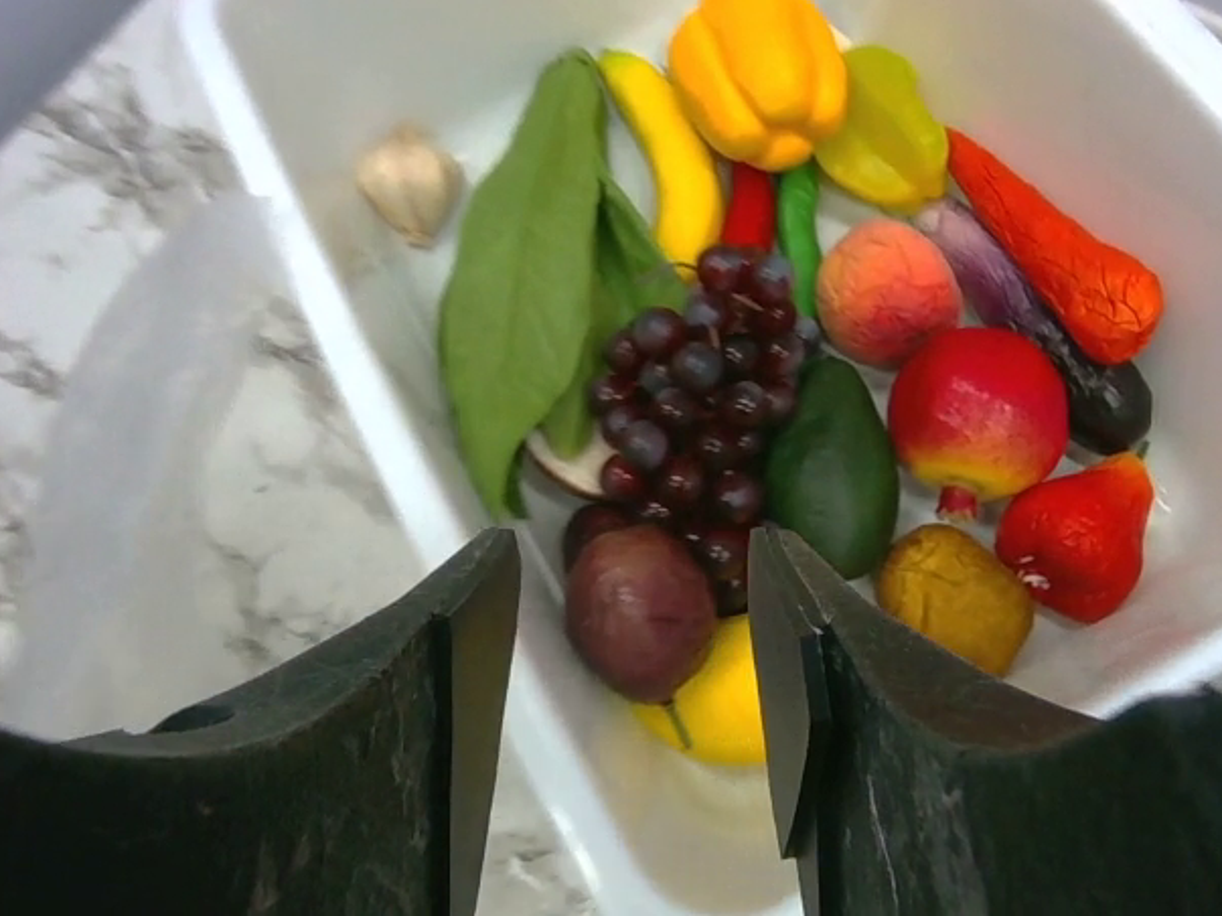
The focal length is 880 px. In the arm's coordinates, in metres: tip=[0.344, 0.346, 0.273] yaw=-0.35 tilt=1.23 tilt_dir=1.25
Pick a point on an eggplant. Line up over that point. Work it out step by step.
Eggplant: at (1107, 388)
Spot straight below the gripper: (687, 655)
Offset right in the picture ≈ 0.179 m
Offset up in the picture ≈ 0.112 m
Picture right, in the arm's axes = (cos(yaw), sin(yaw)) = (cos(-0.35), sin(-0.35)) = (0.939, -0.343)
Picture up, in the arm's axes = (-sin(yaw), cos(yaw)) = (0.343, 0.939)
Move = offset right · picture right + offset up · picture up = 0.179 · (0.939, -0.343) + 0.112 · (0.343, 0.939) = (0.206, 0.044) m
Target = tip + move = (0.344, 0.346) + (0.206, 0.044) = (0.550, 0.390) m
Length of the move = √(0.206² + 0.044²) = 0.211 m
Already lined up (within 0.02 m)? 0.211 ≥ 0.02, so no
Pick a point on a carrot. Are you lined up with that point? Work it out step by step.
Carrot: at (1101, 288)
Spot straight below the gripper: (687, 655)
Offset right in the picture ≈ 0.168 m
Offset up in the picture ≈ 0.140 m
Picture right, in the arm's axes = (cos(yaw), sin(yaw)) = (cos(-0.35), sin(-0.35)) = (0.939, -0.343)
Picture up, in the arm's axes = (-sin(yaw), cos(yaw)) = (0.343, 0.939)
Move = offset right · picture right + offset up · picture up = 0.168 · (0.939, -0.343) + 0.140 · (0.343, 0.939) = (0.206, 0.074) m
Target = tip + move = (0.344, 0.346) + (0.206, 0.074) = (0.550, 0.420) m
Length of the move = √(0.206² + 0.074²) = 0.219 m
Lined up (within 0.02 m)? 0.219 ≥ 0.02, so no
